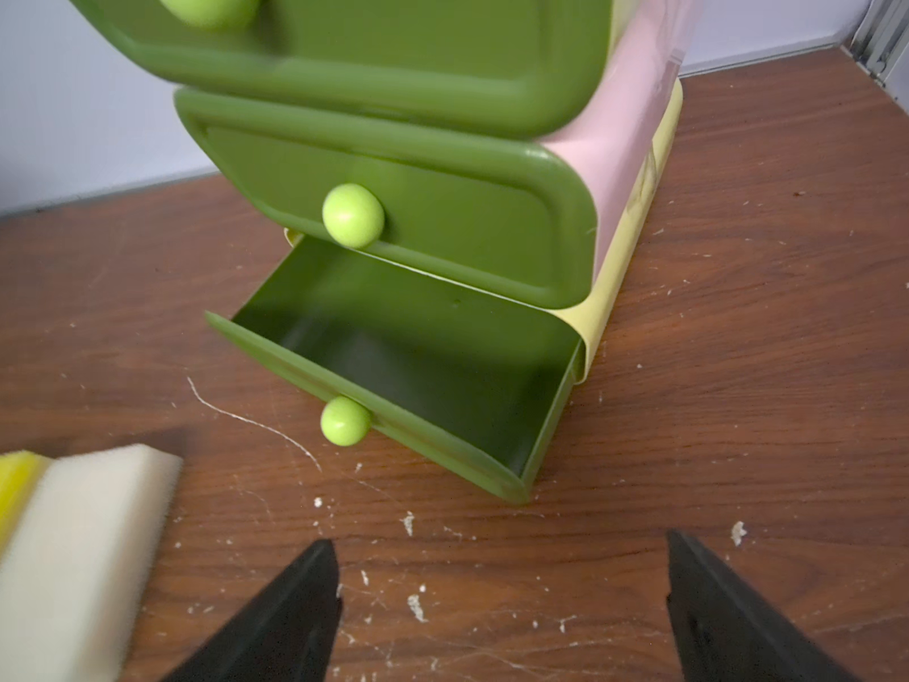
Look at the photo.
Question: Distance between end-effector fingertips and the drawer at (496, 67) in centimeters?
Answer: 11.5

Question: how far from the pale cream sponge are the gripper tips right now
Measure in centimeters.
Answer: 25.4

